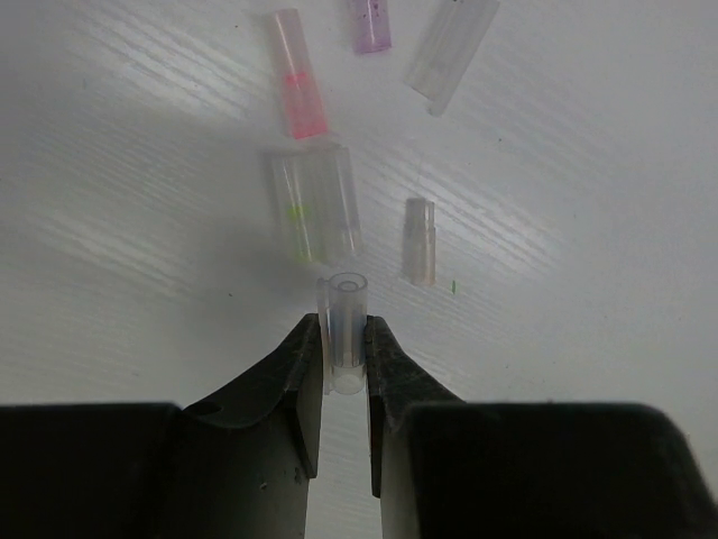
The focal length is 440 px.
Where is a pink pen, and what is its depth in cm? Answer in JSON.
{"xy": [303, 106], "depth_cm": 15.2}
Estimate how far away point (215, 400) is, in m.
0.078
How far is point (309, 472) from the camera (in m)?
0.099
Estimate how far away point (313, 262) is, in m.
0.170
